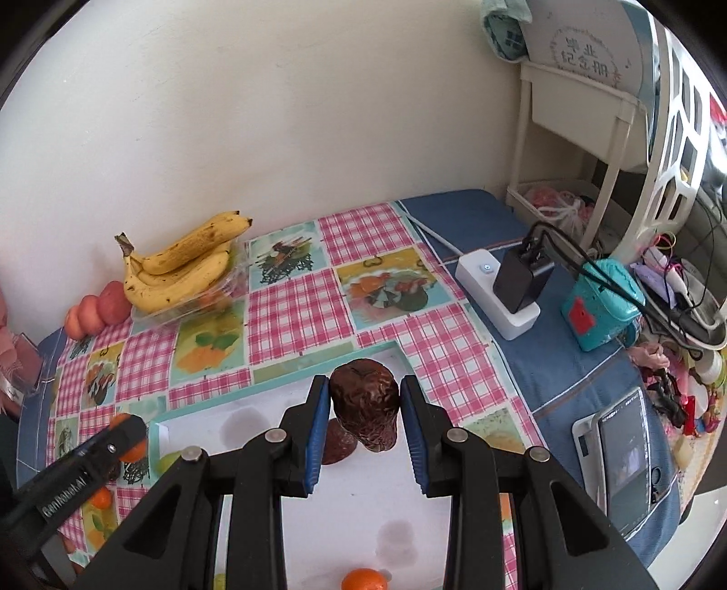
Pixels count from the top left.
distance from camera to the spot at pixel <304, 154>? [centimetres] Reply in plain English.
I'd estimate 37 cm.
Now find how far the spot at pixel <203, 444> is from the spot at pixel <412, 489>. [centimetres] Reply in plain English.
About 21 cm apart.
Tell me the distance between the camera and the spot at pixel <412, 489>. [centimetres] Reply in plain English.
Around 20 cm.
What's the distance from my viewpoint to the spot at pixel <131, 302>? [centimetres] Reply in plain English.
The spot at pixel <131, 302> sits about 28 cm away.
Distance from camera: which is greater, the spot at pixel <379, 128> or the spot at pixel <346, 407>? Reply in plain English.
It would be the spot at pixel <379, 128>.
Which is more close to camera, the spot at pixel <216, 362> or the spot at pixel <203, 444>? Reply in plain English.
Should be the spot at pixel <203, 444>.
